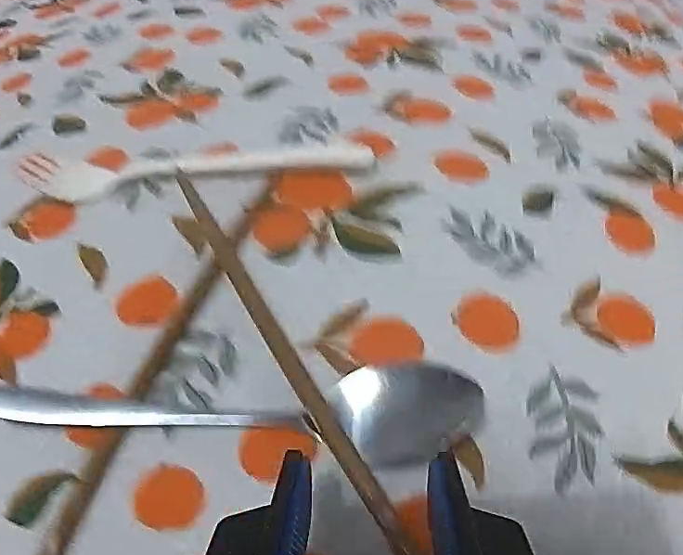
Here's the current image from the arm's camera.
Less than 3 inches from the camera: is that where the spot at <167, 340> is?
no

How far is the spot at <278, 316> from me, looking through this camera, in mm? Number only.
175

